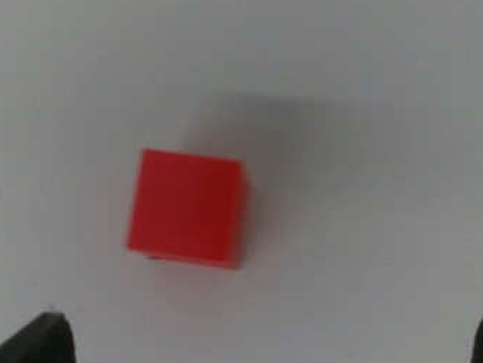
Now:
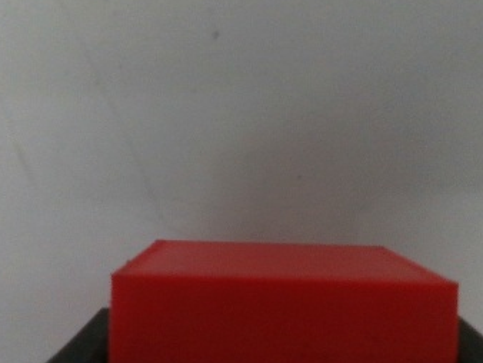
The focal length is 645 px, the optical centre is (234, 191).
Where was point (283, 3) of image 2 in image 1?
[116, 286]
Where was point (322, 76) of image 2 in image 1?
[129, 323]
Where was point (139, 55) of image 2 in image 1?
[46, 302]
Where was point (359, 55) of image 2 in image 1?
[148, 315]
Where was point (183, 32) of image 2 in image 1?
[68, 294]
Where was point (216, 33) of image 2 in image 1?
[83, 296]
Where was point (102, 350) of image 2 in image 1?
on the gripper
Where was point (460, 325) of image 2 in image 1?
on the gripper
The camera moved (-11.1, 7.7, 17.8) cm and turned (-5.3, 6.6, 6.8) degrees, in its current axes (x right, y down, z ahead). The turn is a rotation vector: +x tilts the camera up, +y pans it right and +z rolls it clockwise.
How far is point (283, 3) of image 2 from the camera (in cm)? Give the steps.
In image 1: (116, 286)
Lens distortion: small
Corrected for the turn = (116, 286) rotated by (5.3, -6.6, -6.8) degrees = (48, 245)
Disparity in y = 245 - 3 = 242 px
Pixels from centre = 245 - 191 = 54 px
Depth = (focal length · move down - pixels from centre · move ahead) / disparity = (645 · 7.7 - 54 · 17.8) / 242 = (4966.5 - 961.2) / 242 = 4005.3 / 242 = 16.6 cm
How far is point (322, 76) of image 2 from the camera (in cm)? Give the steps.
In image 1: (129, 323)
Lens distortion: small
Corrected for the turn = (129, 323) rotated by (5.3, -6.6, -6.8) degrees = (67, 280)
Disparity in x = 67 - 322 = -255 px
Pixels from centre = 67 - 234 = -167 px
Depth = (focal length · move right - pixels from centre · move ahead) / disparity = (645 · (-11.1) - (-167) · 17.8) / (-255) = (-7159.5 - (-2972.6)) / (-255) = -4186.9 / (-255) = 16.4 cm
